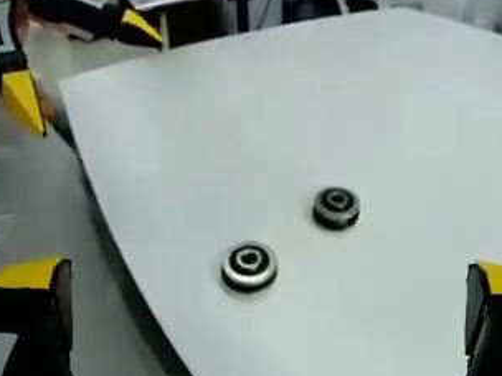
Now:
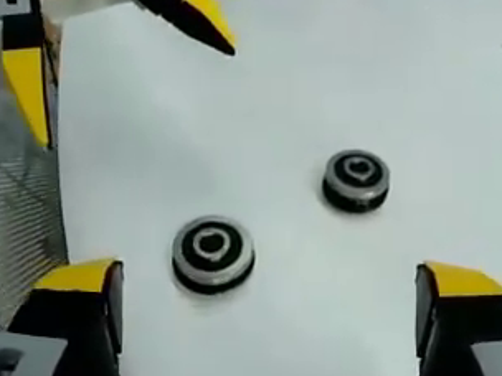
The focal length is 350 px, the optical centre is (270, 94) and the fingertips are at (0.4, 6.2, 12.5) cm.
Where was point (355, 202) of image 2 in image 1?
[337, 222]
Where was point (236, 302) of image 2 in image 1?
[268, 299]
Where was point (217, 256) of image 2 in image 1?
[253, 266]
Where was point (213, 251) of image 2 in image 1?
[251, 263]
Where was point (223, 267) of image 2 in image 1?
[259, 273]
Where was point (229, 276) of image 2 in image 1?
[263, 278]
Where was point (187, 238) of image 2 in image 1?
[232, 255]
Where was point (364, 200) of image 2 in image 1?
[343, 220]
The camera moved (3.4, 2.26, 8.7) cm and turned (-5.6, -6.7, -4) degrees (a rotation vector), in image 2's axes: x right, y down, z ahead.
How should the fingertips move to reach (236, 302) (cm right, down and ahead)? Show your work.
Match in image 1: (268, 299)
Lens distortion: noticeable, but triangulation still works here
Corrected for the turn = (268, 299) rotated by (5.6, 6.7, 4) degrees = (296, 257)
Parallax in x = 296 − 236 = 60 px
Pixels from centre = 296 − 270 = 26 px
Depth = (focal length × move right − pixels from centre × move ahead) / parallax = (350 × 3.4 − 26 × 8.7) / 60 = (1190 − 226.2) / 60 = 963.8 / 60 = 16.1 cm
Right of the camera ≈ -1.8 cm
Down from the camera ≈ 11.0 cm
Offset = (right, down, depth) − fingertips = (-1.8, 11.0, 16.1) − (0.4, 6.2, 12.5) = (-2.2, 4.8, 3.6) cm
Between the fingers? no
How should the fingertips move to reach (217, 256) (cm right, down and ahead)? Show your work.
Match in image 1: (253, 266)
Lens distortion: noticeable, but triangulation still works here
Corrected for the turn = (253, 266) rotated by (5.6, 6.7, 4) degrees = (284, 225)
Parallax in x = 284 − 217 = 67 px
Pixels from centre = 284 − 270 = 14 px
Depth = (focal length × move right − pixels from centre × move ahead) / parallax = (350 × 3.4 − 14 × 8.7) / 67 = (1190 − 121.8) / 67 = 1068.2 / 67 = 15.9 cm
Right of the camera ≈ -2.6 cm
Down from the camera ≈ 8.0 cm
Offset = (right, down, depth) − fingertips = (-2.6, 8.0, 15.9) − (0.4, 6.2, 12.5) = (-3.0, 1.8, 3.4) cm
Between the fingers? no
